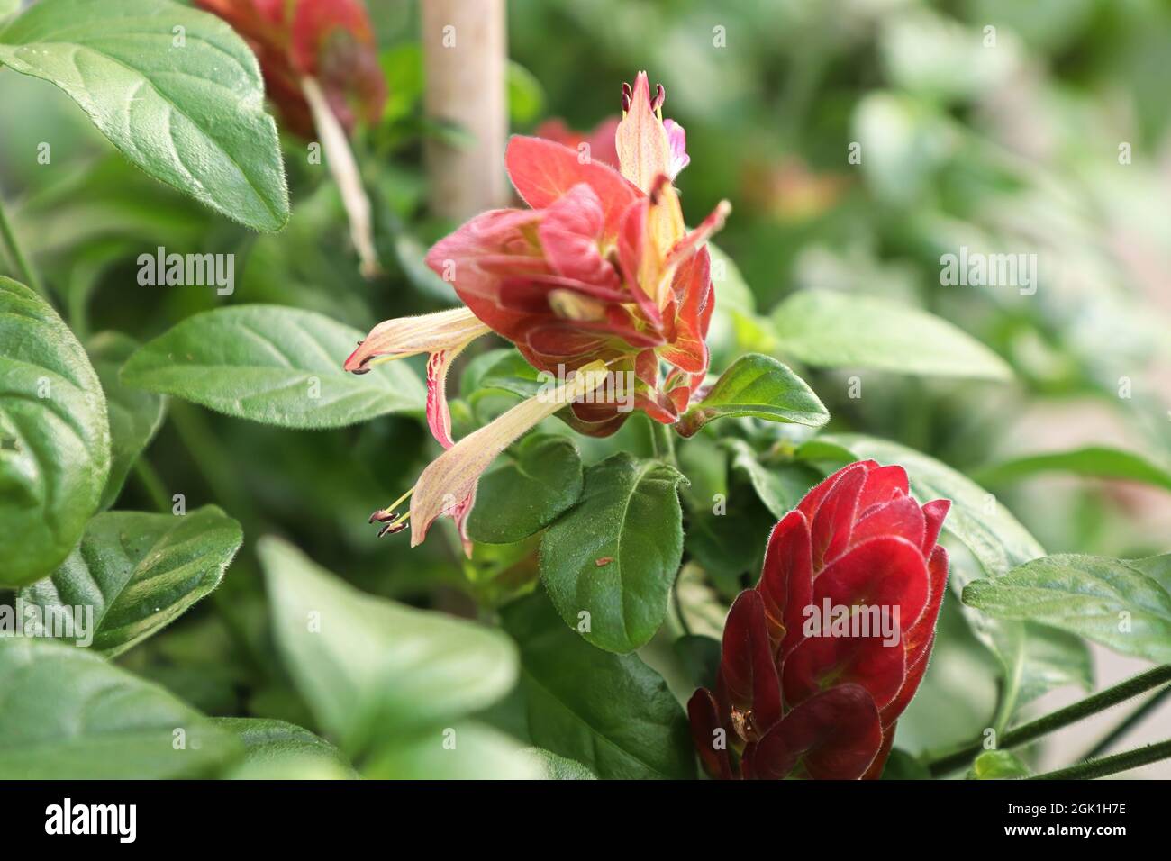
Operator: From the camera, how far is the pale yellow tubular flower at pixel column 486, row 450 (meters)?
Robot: 0.208 m
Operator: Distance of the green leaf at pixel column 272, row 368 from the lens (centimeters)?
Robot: 23.0 cm
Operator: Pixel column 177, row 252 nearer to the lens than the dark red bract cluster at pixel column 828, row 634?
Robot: no
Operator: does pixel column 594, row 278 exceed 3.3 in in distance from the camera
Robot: yes
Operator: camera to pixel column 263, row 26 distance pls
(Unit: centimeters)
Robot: 27.8 cm
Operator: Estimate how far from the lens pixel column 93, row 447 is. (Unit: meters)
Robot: 0.197 m
